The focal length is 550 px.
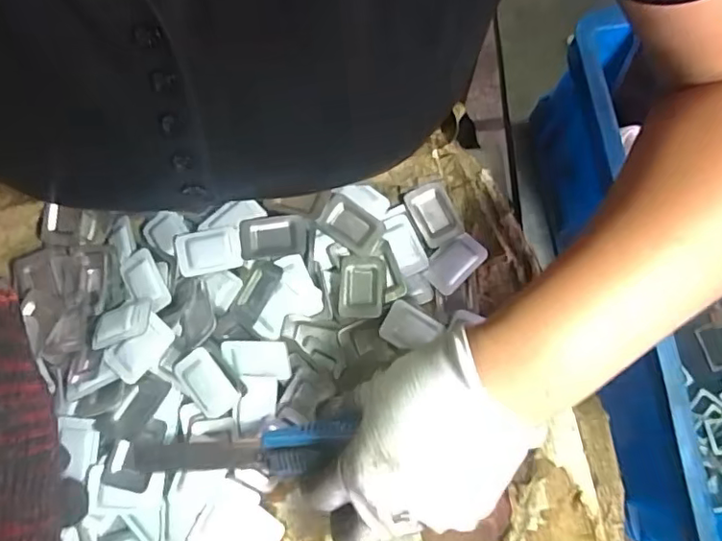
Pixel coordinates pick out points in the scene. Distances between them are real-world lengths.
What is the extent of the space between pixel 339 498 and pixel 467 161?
21.3 cm

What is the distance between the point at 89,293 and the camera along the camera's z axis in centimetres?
35.4

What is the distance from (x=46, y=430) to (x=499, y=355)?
204 mm

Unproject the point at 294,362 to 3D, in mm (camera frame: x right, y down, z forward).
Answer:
(-39, 54, 326)

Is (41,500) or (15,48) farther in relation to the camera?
(41,500)

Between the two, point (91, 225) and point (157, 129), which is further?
point (91, 225)

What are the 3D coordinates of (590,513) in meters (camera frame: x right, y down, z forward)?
(0.130, 0.137, 0.311)

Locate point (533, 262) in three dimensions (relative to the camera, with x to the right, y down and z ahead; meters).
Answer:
(0.106, -0.005, 0.340)

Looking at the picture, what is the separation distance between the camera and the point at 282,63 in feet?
0.756

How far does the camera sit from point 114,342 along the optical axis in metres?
0.327

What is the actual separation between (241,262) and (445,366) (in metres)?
0.157

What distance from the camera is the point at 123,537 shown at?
319 millimetres

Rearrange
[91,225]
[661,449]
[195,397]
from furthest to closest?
[661,449] → [91,225] → [195,397]

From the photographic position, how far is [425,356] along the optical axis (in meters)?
0.258

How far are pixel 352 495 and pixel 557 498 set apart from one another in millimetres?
127

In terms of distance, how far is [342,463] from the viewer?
262 mm

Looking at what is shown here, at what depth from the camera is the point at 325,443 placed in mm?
288

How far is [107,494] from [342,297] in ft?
0.568

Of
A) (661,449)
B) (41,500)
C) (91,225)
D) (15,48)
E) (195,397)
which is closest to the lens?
(15,48)

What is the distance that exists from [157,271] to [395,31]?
8.10 inches

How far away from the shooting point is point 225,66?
229 mm

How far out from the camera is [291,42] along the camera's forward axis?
224mm

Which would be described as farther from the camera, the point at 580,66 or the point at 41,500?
the point at 580,66
